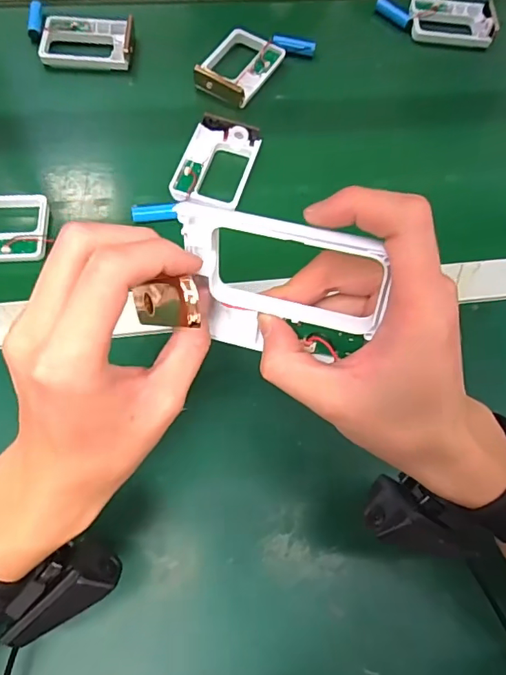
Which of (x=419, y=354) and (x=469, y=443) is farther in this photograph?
(x=469, y=443)

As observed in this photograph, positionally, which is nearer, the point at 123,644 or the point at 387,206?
the point at 387,206

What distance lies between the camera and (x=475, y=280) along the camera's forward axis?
467mm

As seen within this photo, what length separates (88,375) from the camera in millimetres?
178

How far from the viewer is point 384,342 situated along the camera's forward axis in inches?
7.67

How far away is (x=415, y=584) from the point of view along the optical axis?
1.155 ft

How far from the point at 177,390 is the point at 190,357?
1.5cm

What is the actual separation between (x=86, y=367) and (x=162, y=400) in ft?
0.143

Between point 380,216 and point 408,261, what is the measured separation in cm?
1.9

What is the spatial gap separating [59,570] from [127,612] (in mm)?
113

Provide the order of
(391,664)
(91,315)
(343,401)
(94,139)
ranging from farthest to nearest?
(94,139), (391,664), (343,401), (91,315)

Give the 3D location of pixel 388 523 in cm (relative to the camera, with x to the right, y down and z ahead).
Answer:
(7.1, 9.8, 26.2)

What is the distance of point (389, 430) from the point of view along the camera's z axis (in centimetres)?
21.2

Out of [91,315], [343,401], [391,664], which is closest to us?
[91,315]

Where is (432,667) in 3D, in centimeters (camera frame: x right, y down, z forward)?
(12.0, 22.1, 33.5)

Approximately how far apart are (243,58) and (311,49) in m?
0.081

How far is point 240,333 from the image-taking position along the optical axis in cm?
24.2

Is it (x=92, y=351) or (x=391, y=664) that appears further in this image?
(x=391, y=664)

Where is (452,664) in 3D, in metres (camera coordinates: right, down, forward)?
(0.134, 0.220, 0.336)

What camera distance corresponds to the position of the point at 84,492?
0.219 metres

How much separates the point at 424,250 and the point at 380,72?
52.6 centimetres

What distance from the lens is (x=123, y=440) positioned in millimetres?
207

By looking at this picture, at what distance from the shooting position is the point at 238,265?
35.2 centimetres
